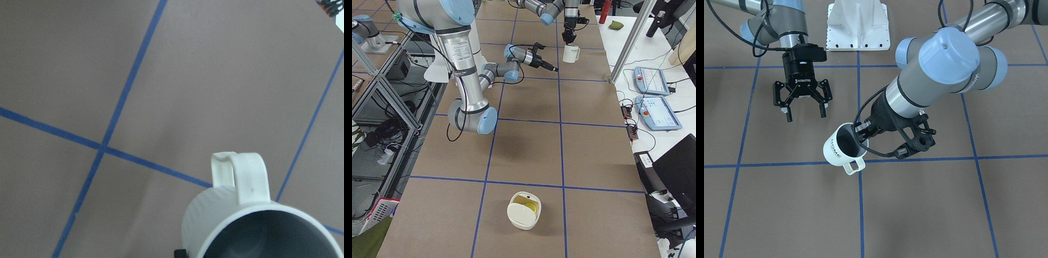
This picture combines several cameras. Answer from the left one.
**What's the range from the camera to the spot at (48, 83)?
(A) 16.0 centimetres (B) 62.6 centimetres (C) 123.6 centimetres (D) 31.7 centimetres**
D

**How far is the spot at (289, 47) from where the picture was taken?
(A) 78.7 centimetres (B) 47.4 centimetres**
B

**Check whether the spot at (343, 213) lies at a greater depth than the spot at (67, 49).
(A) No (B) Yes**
B

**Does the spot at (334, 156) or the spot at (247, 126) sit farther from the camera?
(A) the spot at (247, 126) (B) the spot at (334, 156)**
B

